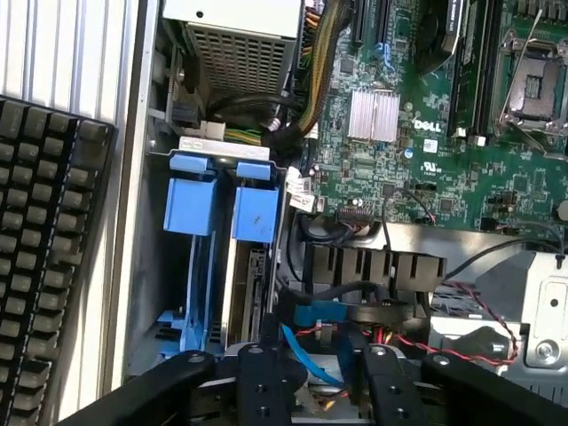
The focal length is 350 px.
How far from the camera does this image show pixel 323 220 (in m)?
0.33

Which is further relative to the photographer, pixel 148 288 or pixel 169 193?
pixel 148 288

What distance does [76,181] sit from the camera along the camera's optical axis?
11.28 inches

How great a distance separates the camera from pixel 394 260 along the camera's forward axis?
0.837 ft

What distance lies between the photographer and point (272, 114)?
304 mm

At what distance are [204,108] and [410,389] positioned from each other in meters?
0.21

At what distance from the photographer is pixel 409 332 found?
9.74 inches

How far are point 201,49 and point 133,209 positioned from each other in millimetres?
95

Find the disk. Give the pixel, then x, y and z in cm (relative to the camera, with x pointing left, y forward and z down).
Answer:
(244, 280), at (2.1, 18.6, 3.3)

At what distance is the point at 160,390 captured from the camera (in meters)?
0.08

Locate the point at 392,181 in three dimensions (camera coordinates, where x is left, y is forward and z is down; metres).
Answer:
(-0.102, 0.326, -0.033)

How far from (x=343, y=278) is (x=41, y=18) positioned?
1.147 ft

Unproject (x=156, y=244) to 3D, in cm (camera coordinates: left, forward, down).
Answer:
(7.1, 19.4, 1.5)

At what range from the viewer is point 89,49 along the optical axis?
31.8 centimetres

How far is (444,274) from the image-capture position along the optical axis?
255 millimetres

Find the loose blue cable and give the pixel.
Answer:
[302, 351]

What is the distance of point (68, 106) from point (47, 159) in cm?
6.4

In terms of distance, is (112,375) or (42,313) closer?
(112,375)

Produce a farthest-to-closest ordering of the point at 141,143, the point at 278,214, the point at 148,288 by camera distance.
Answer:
1. the point at 148,288
2. the point at 278,214
3. the point at 141,143
